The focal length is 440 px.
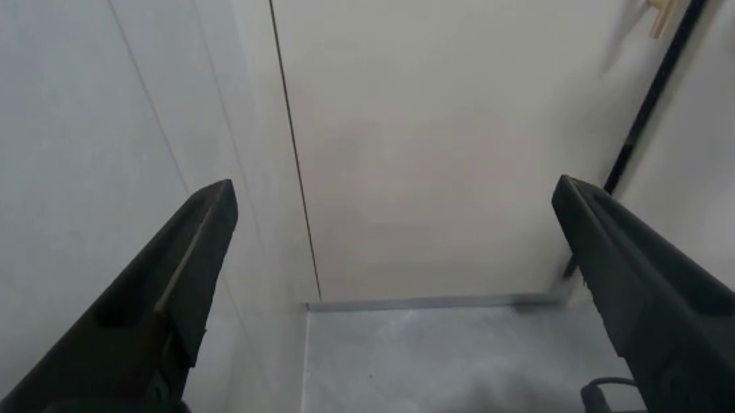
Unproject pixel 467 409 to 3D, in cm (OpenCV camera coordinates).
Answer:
(16.1, 32.8, 69.3)

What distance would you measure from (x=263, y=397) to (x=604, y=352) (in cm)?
61.3

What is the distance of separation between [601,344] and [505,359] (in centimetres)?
18.1

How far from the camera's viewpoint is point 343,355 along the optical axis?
74.7 centimetres

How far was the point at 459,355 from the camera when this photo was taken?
75.4 centimetres

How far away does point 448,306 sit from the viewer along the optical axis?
32.18 inches

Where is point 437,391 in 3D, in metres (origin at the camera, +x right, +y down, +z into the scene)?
(0.116, 0.305, 0.711)

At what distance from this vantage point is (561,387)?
28.37 inches

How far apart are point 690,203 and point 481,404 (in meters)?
0.423

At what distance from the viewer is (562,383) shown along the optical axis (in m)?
0.724

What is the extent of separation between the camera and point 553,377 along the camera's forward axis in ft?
2.397

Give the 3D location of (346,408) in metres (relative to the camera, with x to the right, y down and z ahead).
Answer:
(-0.034, 0.324, 0.690)

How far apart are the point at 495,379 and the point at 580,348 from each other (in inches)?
6.76

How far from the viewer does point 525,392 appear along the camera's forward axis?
71.3 centimetres

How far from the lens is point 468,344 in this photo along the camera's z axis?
2.517 ft

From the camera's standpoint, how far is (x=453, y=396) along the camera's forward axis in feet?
2.320
